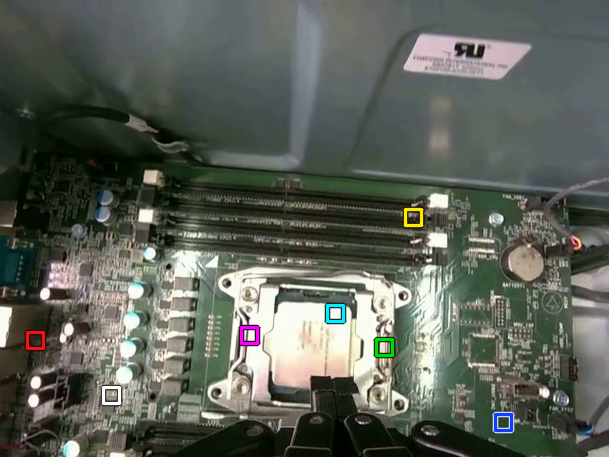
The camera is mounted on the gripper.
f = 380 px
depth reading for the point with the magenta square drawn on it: 0.19 metres
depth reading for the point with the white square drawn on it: 0.19 metres
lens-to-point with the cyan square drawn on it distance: 0.19 metres
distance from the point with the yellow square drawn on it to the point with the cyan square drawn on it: 0.07 metres
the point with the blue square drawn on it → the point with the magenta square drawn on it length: 0.14 metres
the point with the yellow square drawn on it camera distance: 0.21 metres
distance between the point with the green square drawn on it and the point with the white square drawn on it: 0.14 metres
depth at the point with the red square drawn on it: 0.19 metres
